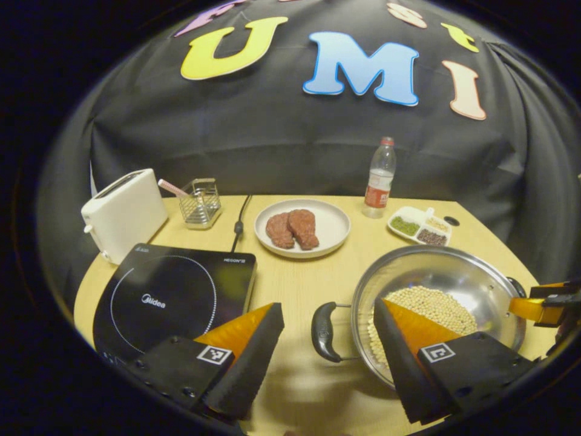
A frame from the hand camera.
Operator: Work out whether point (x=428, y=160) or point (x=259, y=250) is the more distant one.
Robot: point (x=428, y=160)
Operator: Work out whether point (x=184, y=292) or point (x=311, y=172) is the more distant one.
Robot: point (x=311, y=172)
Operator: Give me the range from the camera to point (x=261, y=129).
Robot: 50.8 cm
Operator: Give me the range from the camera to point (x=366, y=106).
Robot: 44.2 cm
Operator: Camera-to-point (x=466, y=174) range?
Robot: 47.7 cm
